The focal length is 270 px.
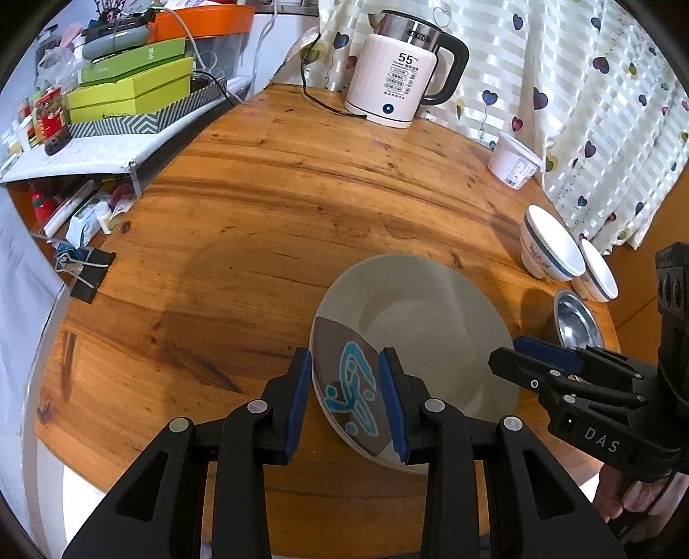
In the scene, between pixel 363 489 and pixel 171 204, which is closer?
pixel 363 489

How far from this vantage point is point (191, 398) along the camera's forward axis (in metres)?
0.132

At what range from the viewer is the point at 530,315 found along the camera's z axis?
24.3cm

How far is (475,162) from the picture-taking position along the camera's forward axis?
45.8 cm

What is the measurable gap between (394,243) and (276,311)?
0.421ft

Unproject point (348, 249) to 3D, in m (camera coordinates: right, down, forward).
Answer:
(0.005, -0.033, 0.226)

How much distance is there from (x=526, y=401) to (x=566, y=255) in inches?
8.98

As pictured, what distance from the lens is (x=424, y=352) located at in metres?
0.151

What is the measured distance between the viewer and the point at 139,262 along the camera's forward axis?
6.66 inches

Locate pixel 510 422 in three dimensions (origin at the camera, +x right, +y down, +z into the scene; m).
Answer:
(0.053, 0.042, 0.063)

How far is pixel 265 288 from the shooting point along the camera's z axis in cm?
18.6

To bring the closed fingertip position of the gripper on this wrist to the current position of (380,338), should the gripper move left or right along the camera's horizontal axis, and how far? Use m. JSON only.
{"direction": "right", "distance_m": 0.022}

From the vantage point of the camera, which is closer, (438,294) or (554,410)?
(554,410)

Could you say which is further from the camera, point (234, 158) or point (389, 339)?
point (234, 158)

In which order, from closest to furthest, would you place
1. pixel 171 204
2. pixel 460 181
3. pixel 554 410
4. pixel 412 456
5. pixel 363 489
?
pixel 412 456, pixel 554 410, pixel 363 489, pixel 171 204, pixel 460 181

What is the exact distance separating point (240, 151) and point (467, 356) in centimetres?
32.2

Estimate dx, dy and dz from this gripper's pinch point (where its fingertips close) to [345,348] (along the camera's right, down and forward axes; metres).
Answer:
(0.002, -0.003, 0.006)

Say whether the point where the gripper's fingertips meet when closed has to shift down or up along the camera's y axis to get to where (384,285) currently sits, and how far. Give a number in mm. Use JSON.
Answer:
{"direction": "up", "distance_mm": 36}

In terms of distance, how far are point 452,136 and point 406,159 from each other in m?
0.295

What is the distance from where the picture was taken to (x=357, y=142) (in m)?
0.352

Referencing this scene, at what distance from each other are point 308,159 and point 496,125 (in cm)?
63.3

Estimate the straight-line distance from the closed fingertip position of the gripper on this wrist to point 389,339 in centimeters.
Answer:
3.4

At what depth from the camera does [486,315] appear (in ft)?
0.544

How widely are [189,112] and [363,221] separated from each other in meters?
0.383

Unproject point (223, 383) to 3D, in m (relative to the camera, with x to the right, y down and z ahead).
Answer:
(-0.073, 0.059, 0.143)

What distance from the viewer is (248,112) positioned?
35.0 centimetres

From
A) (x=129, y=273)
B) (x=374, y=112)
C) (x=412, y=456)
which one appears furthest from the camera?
(x=374, y=112)
